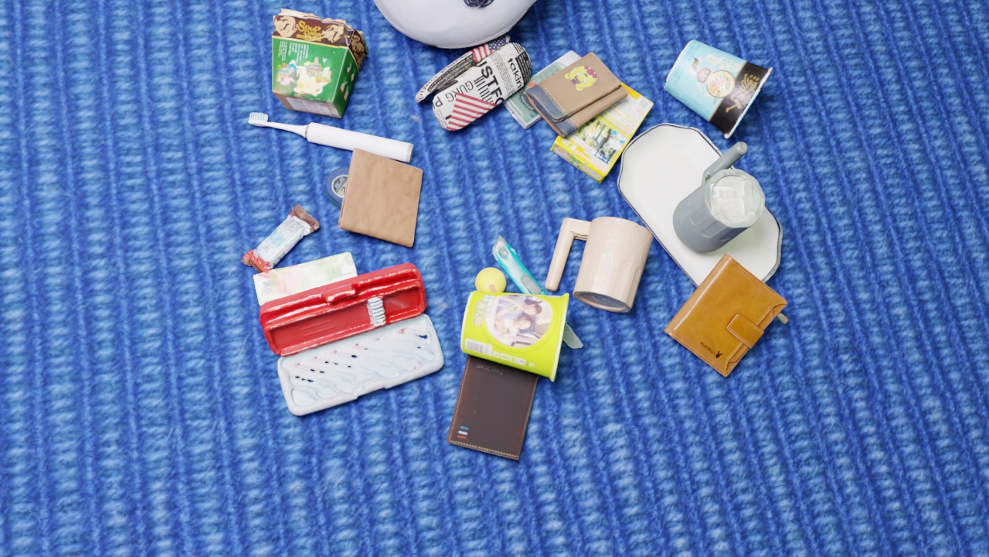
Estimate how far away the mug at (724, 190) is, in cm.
92.3
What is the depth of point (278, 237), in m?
0.899
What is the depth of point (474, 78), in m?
0.948
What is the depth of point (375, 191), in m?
0.921
